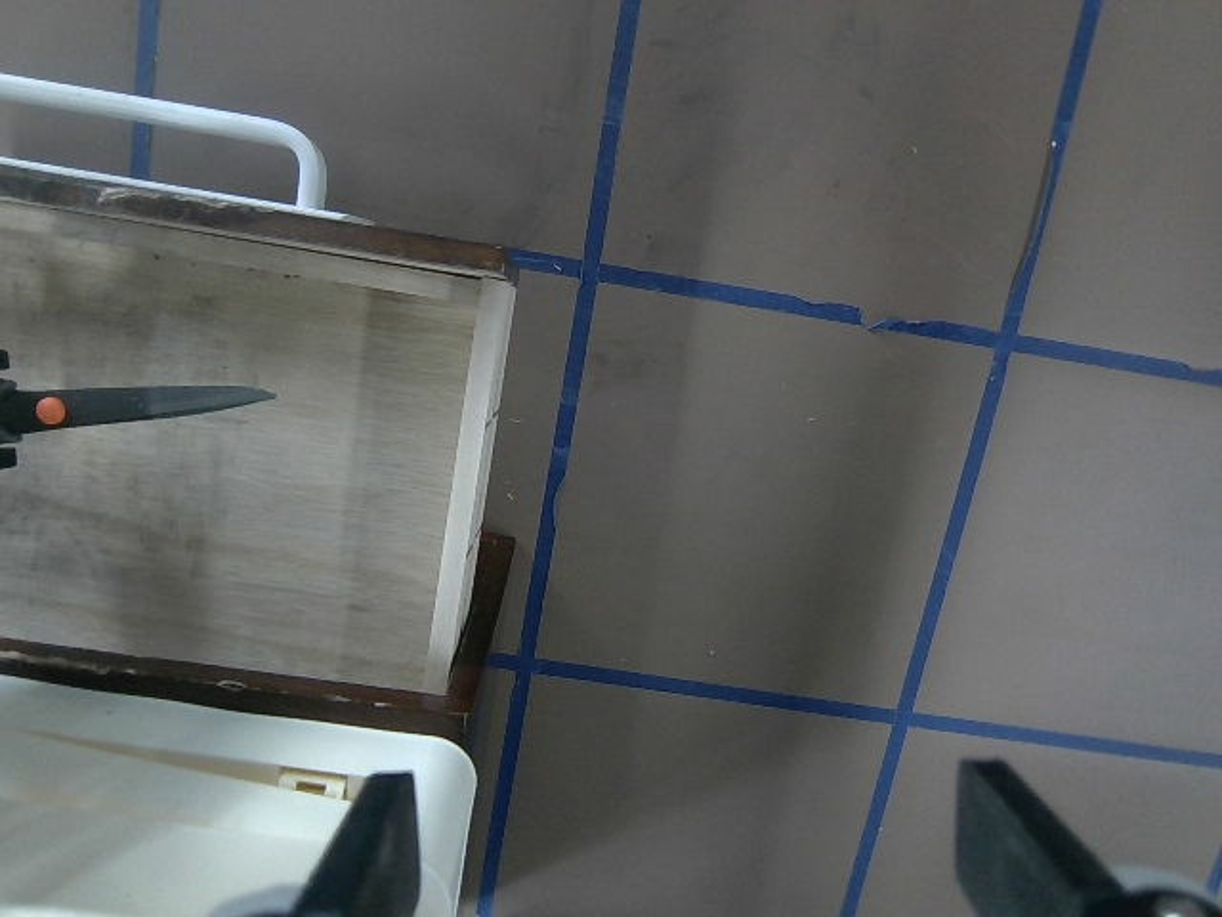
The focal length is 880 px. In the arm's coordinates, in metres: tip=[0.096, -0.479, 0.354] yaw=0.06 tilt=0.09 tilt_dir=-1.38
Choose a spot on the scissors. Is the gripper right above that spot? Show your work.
Scissors: at (27, 411)
Going straight down, the gripper lands at: (629, 448)
Offset right in the picture ≈ -0.220 m
Offset up in the picture ≈ 0.050 m
Picture right, in the arm's axes = (cos(yaw), sin(yaw)) = (cos(0.06), sin(0.06)) = (0.998, 0.060)
Picture up, in the arm's axes = (-sin(yaw), cos(yaw)) = (-0.060, 0.998)
Move = offset right × picture right + offset up × picture up = -0.220 × (0.998, 0.060) + 0.050 × (-0.060, 0.998) = (-0.223, 0.037) m
Target = tip + move = (0.096, -0.479) + (-0.223, 0.037) = (-0.127, -0.442) m
Distance to move = √((-0.223)² + 0.037²) = 0.226 m
Lined up (within 0.02 m)? 0.226 ≥ 0.02, so no
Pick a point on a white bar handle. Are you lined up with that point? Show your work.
White bar handle: at (27, 90)
Going straight down, the gripper lands at: (629, 448)
Offset right in the picture ≈ -0.223 m
Offset up in the picture ≈ 0.167 m
Picture right, in the arm's axes = (cos(yaw), sin(yaw)) = (cos(0.06), sin(0.06)) = (0.998, 0.060)
Picture up, in the arm's axes = (-sin(yaw), cos(yaw)) = (-0.060, 0.998)
Move = offset right × picture right + offset up × picture up = -0.223 × (0.998, 0.060) + 0.167 × (-0.060, 0.998) = (-0.233, 0.153) m
Target = tip + move = (0.096, -0.479) + (-0.233, 0.153) = (-0.137, -0.326) m
Distance to move = √((-0.233)² + 0.153²) = 0.279 m
Lined up (within 0.02 m)? 0.279 ≥ 0.02, so no
